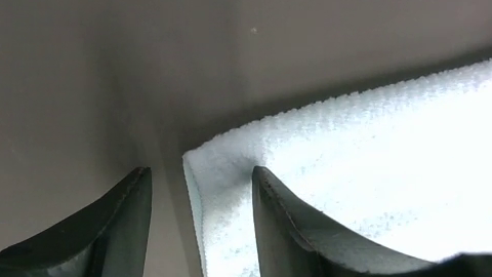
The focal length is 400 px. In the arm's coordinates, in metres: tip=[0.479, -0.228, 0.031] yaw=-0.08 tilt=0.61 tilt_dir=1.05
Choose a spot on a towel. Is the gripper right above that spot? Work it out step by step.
Towel: at (410, 161)
Spot straight below the gripper: (196, 171)
Offset right in the image ≈ 0.095 m
Offset up in the image ≈ -0.005 m (as if seen from straight overhead; perspective puts the point's pixel above the landing spot)
Image right, in the arm's axes = (cos(yaw), sin(yaw)) = (cos(-0.08), sin(-0.08)) = (0.997, -0.080)
Image up, in the arm's axes = (-sin(yaw), cos(yaw)) = (0.080, 0.997)
Move = offset right × image right + offset up × image up = 0.095 × (0.997, -0.080) + (-0.005) × (0.080, 0.997) = (0.094, -0.013) m
Target = tip + move = (0.479, -0.228) + (0.094, -0.013) = (0.573, -0.241) m
Distance to move = √(0.094² + (-0.013)²) = 0.095 m
Lined up (within 0.02 m)? 0.095 ≥ 0.02, so no
